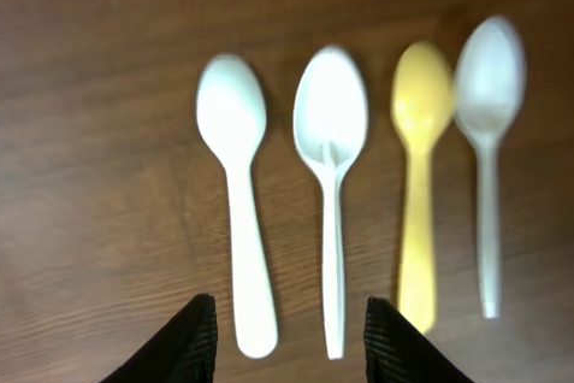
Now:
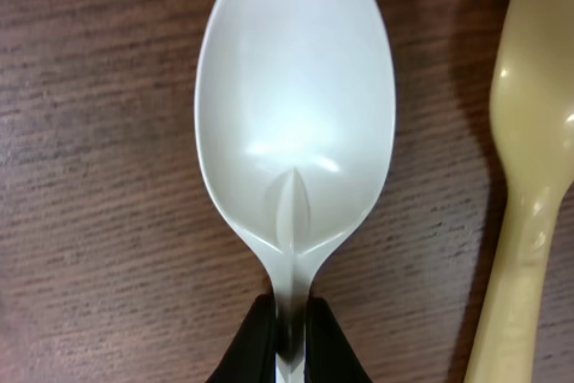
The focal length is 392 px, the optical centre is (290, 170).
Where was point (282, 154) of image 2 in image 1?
[312, 134]
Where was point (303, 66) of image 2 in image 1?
[320, 100]
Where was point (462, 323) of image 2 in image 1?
[396, 222]
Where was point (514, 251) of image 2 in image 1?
[412, 180]
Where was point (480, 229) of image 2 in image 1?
[398, 172]
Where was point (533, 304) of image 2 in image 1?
[426, 208]
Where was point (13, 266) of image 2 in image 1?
[192, 189]
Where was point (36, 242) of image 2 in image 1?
[204, 177]
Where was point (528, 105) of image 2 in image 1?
[406, 114]
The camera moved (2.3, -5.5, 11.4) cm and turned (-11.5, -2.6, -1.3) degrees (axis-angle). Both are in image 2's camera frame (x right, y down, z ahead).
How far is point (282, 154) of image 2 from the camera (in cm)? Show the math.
Same point in image 1: (312, 134)
Lens distortion: small
Corrected for the turn = (312, 134) rotated by (11.5, 2.6, 1.3) degrees = (333, 52)
Disparity in y = 52 - 154 = -102 px
Pixels from centre = 52 - 170 = -118 px
Depth = (focal length * move down - pixels from centre * move ahead) / disparity = (392 * (-5.5) - (-118) * 11.4) / (-102) = (-2156 - (-1345.2)) / (-102) = -810.8 / (-102) = 7.9 cm
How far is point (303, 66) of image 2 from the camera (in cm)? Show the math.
Same point in image 1: (320, 100)
Lens distortion: small
Corrected for the turn = (320, 100) rotated by (11.5, 2.6, 1.3) degrees = (343, 15)
Disparity in y = 15 - 66 = -51 px
Pixels from centre = 15 - 170 = -155 px
Depth = (focal length * move down - pixels from centre * move ahead) / disparity = (392 * (-5.5) - (-155) * 11.4) / (-51) = (-2156 - (-1767)) / (-51) = -389 / (-51) = 7.6 cm
